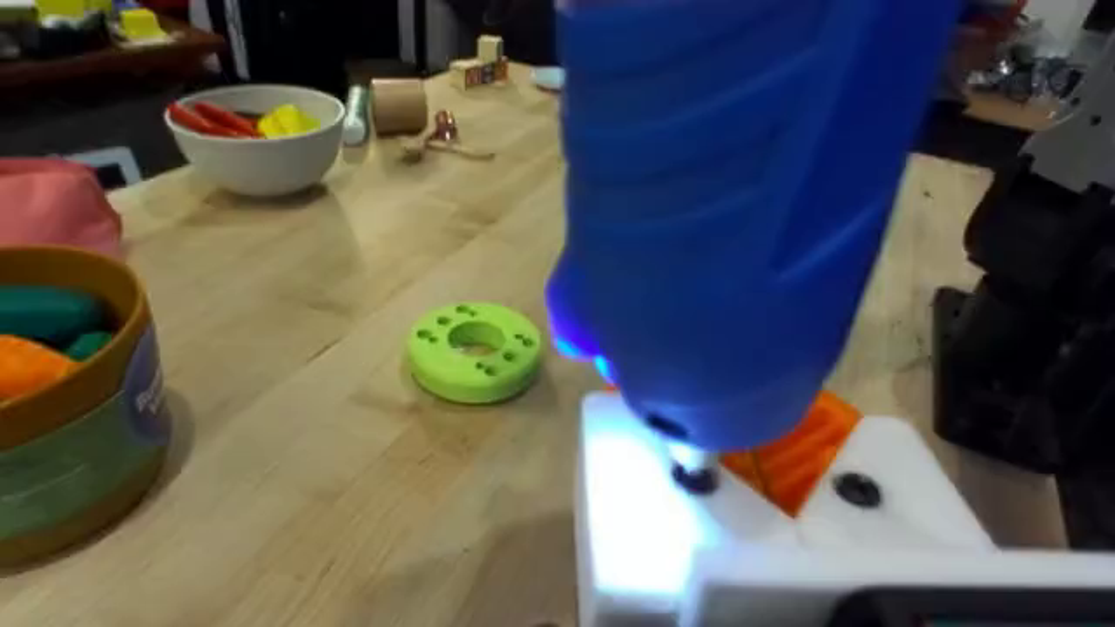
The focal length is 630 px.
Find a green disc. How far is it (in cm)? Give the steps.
Location: (474, 342)
Opposite edges: (408, 353), (540, 353)
Apparent size = 540 - 408 = 132 px
Physical size ≈ 8.5 cm
Distance = focal length * physical size / apparent size = 630 * 8.5 / 132 = 40.6 cm
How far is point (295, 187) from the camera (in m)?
0.582
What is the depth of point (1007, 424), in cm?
41.2
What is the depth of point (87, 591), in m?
0.283
